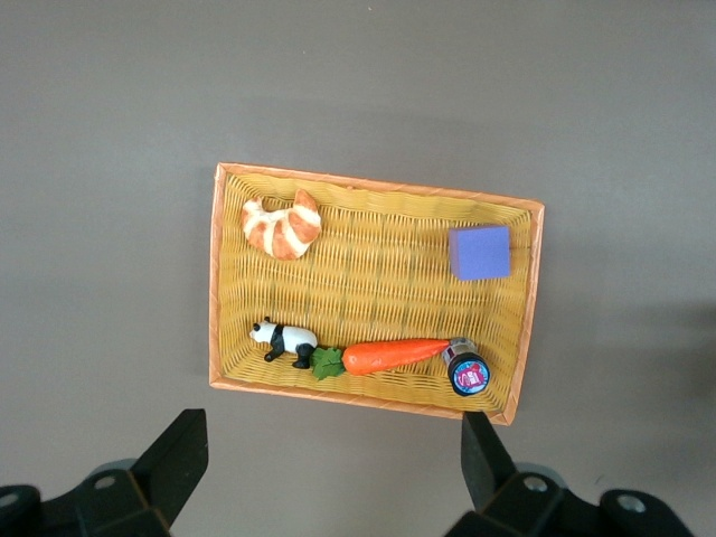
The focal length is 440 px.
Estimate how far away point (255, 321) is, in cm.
60.4
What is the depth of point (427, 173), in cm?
56.9
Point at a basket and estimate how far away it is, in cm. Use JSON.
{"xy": [374, 280], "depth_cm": 58.9}
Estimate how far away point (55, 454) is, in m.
0.645
